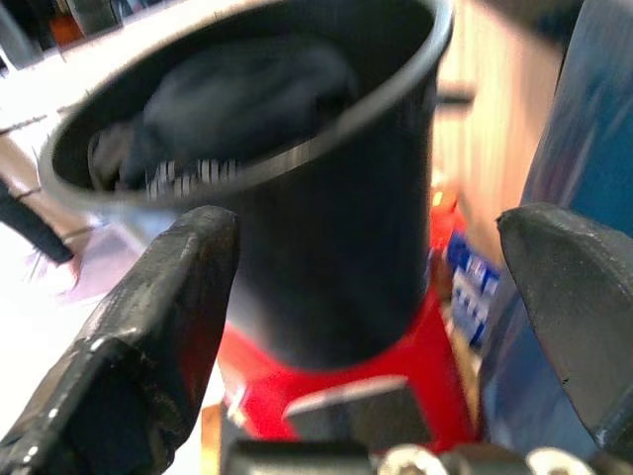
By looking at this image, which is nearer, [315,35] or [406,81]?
[406,81]

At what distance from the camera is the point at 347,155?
190mm

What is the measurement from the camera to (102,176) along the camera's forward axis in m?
0.32

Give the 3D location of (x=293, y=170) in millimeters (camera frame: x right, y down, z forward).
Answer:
(-10, -27, 179)

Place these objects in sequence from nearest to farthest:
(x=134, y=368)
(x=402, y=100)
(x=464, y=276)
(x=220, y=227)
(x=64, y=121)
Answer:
(x=134, y=368), (x=220, y=227), (x=402, y=100), (x=64, y=121), (x=464, y=276)

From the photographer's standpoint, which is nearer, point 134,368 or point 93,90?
point 134,368

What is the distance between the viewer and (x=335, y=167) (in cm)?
19.1

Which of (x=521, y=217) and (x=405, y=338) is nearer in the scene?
(x=521, y=217)

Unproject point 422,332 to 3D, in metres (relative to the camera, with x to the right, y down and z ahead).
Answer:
(0.106, 0.100, 0.408)

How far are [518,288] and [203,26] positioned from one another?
0.42 meters

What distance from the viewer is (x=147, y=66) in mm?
403

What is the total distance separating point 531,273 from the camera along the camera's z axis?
9.1 cm

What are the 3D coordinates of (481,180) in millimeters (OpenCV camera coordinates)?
(350, -110, 865)

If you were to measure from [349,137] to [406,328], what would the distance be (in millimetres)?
242

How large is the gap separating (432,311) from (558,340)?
0.35m

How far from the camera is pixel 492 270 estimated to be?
2.491ft

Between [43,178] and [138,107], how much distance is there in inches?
6.00

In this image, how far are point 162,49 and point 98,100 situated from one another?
85mm

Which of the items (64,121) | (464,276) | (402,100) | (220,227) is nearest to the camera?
(220,227)

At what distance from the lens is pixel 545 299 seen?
0.280ft

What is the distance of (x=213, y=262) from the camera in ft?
0.25

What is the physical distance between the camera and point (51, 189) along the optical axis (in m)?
0.26

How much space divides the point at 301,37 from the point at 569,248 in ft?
1.27
